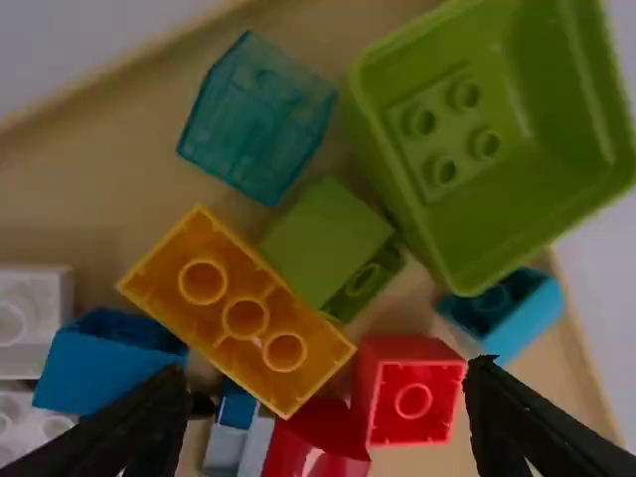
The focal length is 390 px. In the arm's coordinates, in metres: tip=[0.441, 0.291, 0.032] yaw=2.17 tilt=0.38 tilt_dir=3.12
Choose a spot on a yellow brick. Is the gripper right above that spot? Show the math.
Yellow brick: pixel (238, 310)
Where the gripper would land: (307, 338)
Offset right in the picture ≈ -0.021 m
Offset up in the picture ≈ 0.010 m
Picture right, in the arm's axes = (cos(yaw), sin(yaw)) = (cos(2.17), sin(2.17)) = (-0.564, 0.826)
Picture up, in the arm's axes = (-sin(yaw), cos(yaw)) = (-0.826, -0.564)
Move = offset right × picture right + offset up × picture up = -0.021 × (-0.564, 0.826) + 0.010 × (-0.826, -0.564) = (0.004, -0.023) m
Target = tip + move = (0.441, 0.291) + (0.004, -0.023) = (0.445, 0.268) m
Distance to move = √(0.004² + (-0.023)²) = 0.023 m
Lined up (within 0.02 m)? 0.023 ≥ 0.02, so no
